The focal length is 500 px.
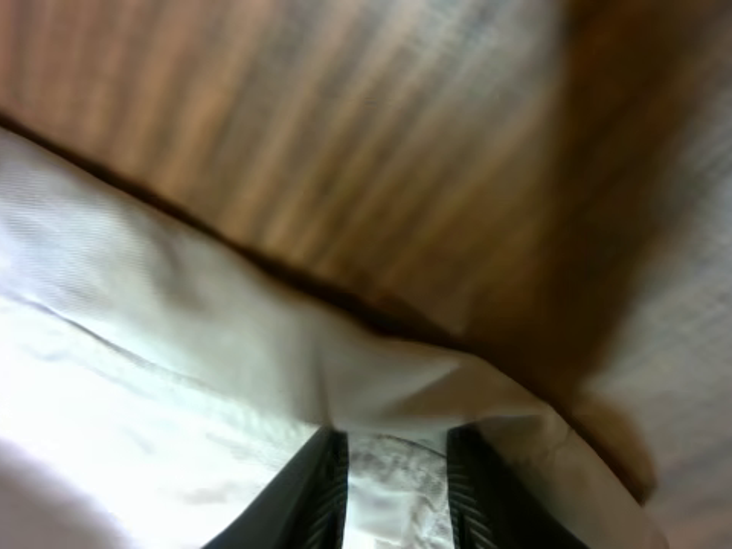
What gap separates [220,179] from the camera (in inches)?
3.05

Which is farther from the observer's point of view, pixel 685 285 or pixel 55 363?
pixel 55 363

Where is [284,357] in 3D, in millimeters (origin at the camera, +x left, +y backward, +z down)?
(15, -93, 15)

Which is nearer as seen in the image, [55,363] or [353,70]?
[353,70]

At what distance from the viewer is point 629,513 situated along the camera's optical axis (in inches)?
3.48

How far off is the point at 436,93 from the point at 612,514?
80mm

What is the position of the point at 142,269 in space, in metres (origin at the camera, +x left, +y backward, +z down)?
(0.040, -0.092, -0.001)

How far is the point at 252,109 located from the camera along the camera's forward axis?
0.226 ft

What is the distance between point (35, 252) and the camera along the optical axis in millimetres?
98

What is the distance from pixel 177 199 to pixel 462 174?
0.047 metres

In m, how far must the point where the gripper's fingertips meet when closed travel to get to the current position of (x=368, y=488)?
0.015

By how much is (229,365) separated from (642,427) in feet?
0.251

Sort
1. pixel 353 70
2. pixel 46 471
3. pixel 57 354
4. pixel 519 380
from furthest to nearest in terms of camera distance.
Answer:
pixel 46 471 > pixel 57 354 > pixel 519 380 > pixel 353 70

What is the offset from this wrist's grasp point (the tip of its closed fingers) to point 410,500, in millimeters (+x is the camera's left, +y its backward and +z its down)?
(-4, -8, 13)

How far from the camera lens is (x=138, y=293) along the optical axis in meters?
0.096

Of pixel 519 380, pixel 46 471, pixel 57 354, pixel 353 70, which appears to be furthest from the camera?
pixel 46 471

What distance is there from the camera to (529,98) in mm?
57

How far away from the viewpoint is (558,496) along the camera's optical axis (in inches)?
3.42

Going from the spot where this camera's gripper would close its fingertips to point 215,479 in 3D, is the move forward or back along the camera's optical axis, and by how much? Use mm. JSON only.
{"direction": "forward", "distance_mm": 32}

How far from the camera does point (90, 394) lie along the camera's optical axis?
122 millimetres

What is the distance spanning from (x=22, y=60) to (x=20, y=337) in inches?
2.68

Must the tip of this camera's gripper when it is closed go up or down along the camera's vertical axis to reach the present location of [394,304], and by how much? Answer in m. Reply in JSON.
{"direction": "up", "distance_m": 0.030}

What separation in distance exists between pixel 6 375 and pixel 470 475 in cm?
12.0

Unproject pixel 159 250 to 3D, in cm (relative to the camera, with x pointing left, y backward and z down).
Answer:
(3.6, -8.9, -0.4)

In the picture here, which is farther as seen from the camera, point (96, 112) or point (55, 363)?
point (55, 363)

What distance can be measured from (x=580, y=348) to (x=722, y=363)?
0.065 ft

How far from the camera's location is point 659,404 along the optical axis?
77 millimetres
